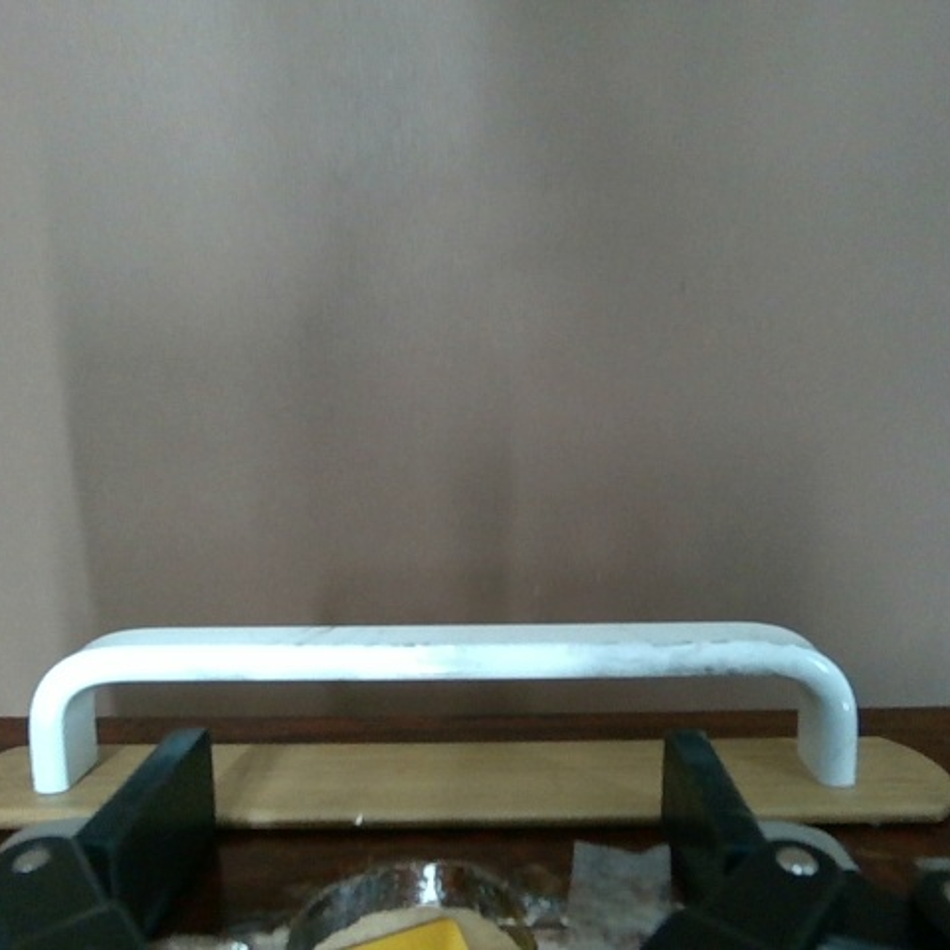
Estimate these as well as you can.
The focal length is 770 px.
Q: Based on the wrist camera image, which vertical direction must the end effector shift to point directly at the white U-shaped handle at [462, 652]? Nudge it up.
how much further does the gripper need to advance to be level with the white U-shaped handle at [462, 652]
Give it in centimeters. Approximately 1 centimetre.
